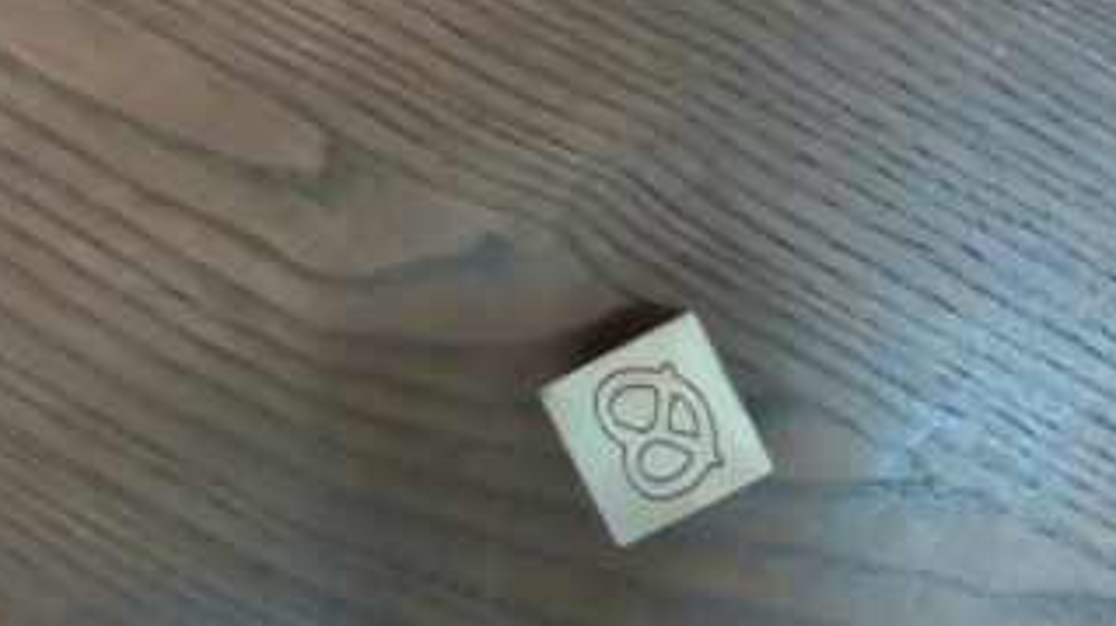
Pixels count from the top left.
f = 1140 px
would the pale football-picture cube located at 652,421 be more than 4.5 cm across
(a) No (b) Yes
a
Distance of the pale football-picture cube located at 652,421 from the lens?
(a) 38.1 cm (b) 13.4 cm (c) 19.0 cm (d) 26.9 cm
c
